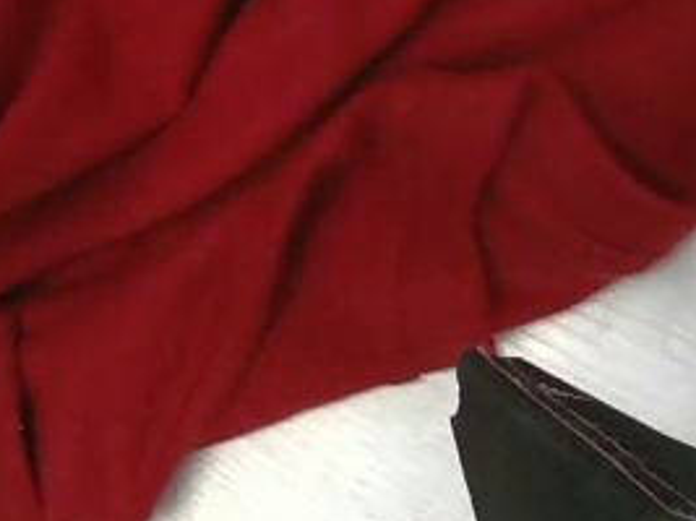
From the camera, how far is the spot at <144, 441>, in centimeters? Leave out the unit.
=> 26.2
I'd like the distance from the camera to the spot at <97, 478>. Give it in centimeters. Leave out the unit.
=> 26.6
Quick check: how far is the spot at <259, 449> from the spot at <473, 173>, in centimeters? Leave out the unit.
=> 9.6
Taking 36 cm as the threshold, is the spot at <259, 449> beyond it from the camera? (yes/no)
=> No
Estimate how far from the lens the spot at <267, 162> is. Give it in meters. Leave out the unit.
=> 0.231
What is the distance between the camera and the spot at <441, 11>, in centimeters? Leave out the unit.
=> 21.1
